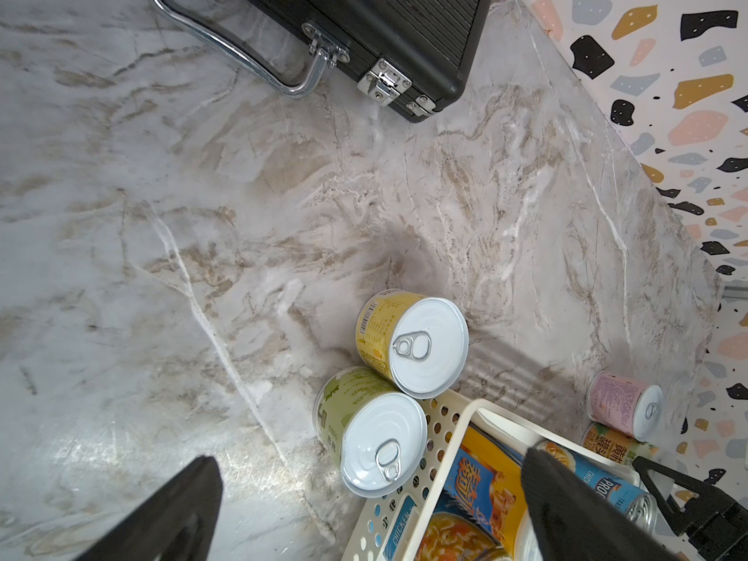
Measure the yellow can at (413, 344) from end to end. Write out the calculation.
Actual size ≈ 9.3 cm
Edge pixels: (355, 332), (466, 355)
Size in pixels = √((466 − 355)² + (355 − 332)²) = 113 px
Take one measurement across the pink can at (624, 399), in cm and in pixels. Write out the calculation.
Actual size ≈ 6.8 cm
Edge pixels: (615, 428), (632, 378)
Size in pixels = √((632 − 615)² + (428 − 378)²) = 53 px
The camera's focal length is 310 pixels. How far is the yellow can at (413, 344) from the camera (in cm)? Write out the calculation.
Distance from the camera = focal length × actual size / size in pixels = 310 × 9.3 / 113 = 25.5 cm
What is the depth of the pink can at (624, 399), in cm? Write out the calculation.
Distance from the camera = focal length × actual size / size in pixels = 310 × 6.8 / 53 = 39.8 cm
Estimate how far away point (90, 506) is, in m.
0.206
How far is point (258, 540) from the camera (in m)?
0.261
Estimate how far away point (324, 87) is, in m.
0.244
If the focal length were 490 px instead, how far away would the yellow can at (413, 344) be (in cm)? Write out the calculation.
Distance from the camera = focal length × actual size / size in pixels = 490 × 9.3 / 113 = 40.3 cm
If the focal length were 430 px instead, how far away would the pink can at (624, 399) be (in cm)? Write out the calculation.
Distance from the camera = focal length × actual size / size in pixels = 430 × 6.8 / 53 = 55.2 cm
